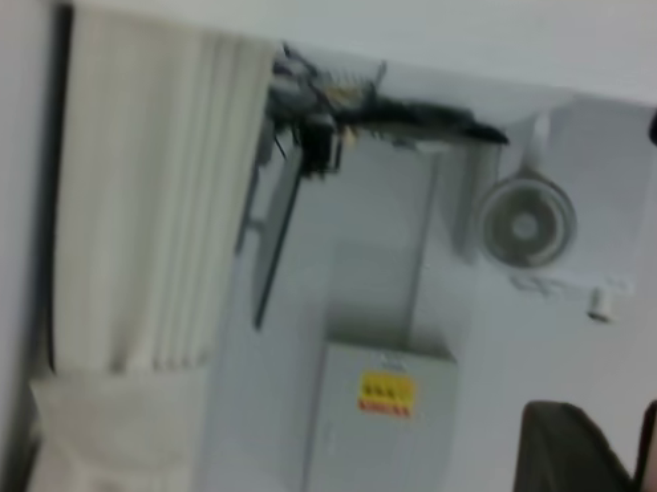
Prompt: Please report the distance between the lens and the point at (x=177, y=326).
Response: About 29.2 in from the camera.

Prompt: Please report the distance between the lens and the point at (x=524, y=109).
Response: About 54.6 in from the camera.

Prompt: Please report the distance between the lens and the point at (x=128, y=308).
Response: About 27.7 in from the camera.

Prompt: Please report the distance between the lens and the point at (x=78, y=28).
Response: About 26.2 in from the camera.

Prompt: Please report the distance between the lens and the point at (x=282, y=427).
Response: About 118.9 in from the camera.

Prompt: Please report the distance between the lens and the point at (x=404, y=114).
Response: About 64.8 in from the camera.

